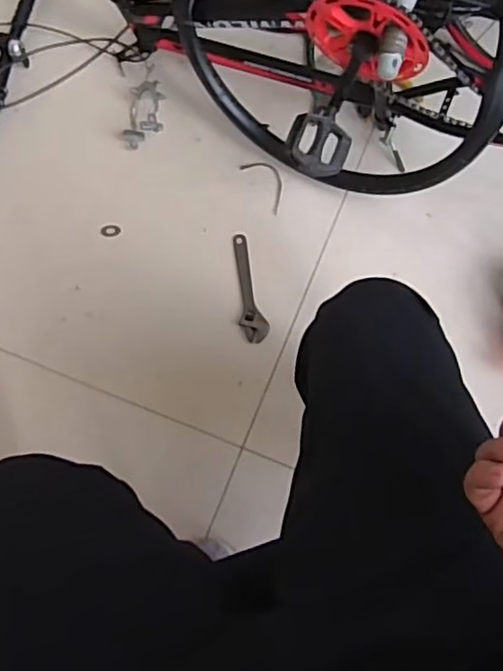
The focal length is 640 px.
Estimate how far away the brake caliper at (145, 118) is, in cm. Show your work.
Endpoints: (154, 79), (135, 149)
True span ≈ 13.0 cm
Span in pixels = sqrt((154 - 135)^2 + (149 - 79)^2) = 73 px
Distance from the camera = focal length * true span / span in pixels = 640 * 13.0 / 73 = 114.0 cm
